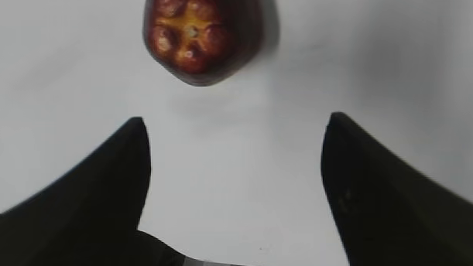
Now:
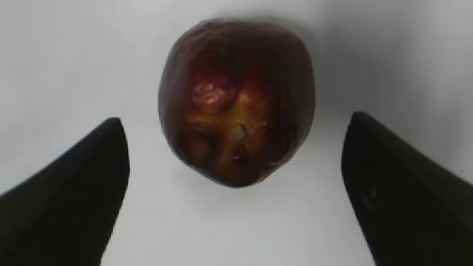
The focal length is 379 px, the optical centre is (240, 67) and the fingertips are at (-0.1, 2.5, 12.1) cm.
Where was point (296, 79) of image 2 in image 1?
out of view
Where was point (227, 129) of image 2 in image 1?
[182, 29]
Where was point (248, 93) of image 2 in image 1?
[194, 0]
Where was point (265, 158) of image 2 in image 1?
[212, 50]
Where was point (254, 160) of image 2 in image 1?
[204, 52]
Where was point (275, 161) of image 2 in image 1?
[223, 58]
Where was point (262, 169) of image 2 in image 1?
[211, 60]
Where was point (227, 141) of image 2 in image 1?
[184, 38]
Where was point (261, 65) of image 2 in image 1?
out of view
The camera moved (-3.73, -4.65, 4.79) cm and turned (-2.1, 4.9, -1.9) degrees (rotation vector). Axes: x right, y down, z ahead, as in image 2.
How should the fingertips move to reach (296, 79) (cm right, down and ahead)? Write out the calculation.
Same point in image 1: out of view, so can't triangulate
Depth: about 13.9 cm
Right of the camera = (x - centre x) * depth / focal length = (296 - 240) * 13.9 / 379 = 2.1 cm
Down from the camera = (y - centre y) * depth / focal length = (79 - 67) * 13.9 / 379 = 0.4 cm
Offset = (right, down, depth) - fingertips = (2.1, 0.4, 13.9) - (-0.1, 2.5, 12.1) = (2.2, -2.1, 1.8) cm
Between the fingers? no
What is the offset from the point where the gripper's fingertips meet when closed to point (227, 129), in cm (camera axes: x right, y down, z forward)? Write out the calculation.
Same point in image 1: (182, 29)
Lens distortion: small
With the camera's turn undone = (182, 29) rotated by (2.1, -4.9, 1.9) degrees = (150, 12)
Parallax in y = 12 - 129 = -117 px
Pixels from centre = 12 - 67 = -55 px
Depth = (focal length * move down - pixels from centre * move ahead) / parallax = (379 * (-4.65) - (-55) * 4.79) / (-117) = (-1762.35 - (-263.45)) / (-117) = -1498.9 / (-117) = 12.8 cm
Right of the camera = (x - centre x) * depth / focal length = (227 - 240) * 12.8 / 379 = -0.4 cm
Down from the camera = (y - centre y) * depth / focal length = (129 - 67) * 12.8 / 379 = 2.1 cm
Offset = (right, down, depth) - fingertips = (-0.4, 2.1, 12.8) - (-0.1, 2.5, 12.1) = (-0.3, -0.4, 0.7) cm
Between the fingers? maybe
